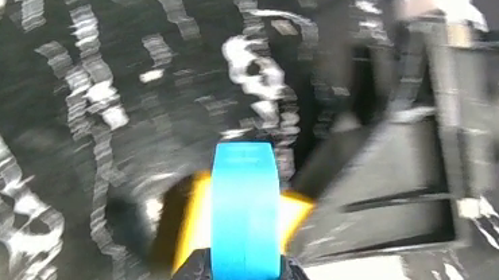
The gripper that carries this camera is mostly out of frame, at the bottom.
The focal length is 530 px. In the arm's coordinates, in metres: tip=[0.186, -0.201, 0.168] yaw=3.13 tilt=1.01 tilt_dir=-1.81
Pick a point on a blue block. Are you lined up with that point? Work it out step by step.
Blue block: at (246, 183)
Where the gripper would land if lowered vertically: (159, 263)
Gap right in the picture: about -0.009 m, after correcting for the viewing angle (in raw pixels, the point is right of the landing spot)
Gap up in the picture: about 0.021 m
Picture right, in the arm's axes = (cos(yaw), sin(yaw)) = (cos(3.13), sin(3.13)) = (-1.000, 0.012)
Picture up, in the arm's axes = (-sin(yaw), cos(yaw)) = (-0.012, -1.000)
Move = gap right * picture right + gap up * picture up = -0.009 * (-1.000, 0.012) + 0.021 * (-0.012, -1.000) = (0.009, -0.021) m
New position = tip + move = (0.186, -0.201) + (0.009, -0.021) = (0.195, -0.222) m
Distance to move = sqrt(0.009^2 + (-0.021)^2) = 0.023 m
Lined up (within 0.02 m)? 0.023 >= 0.02, so no
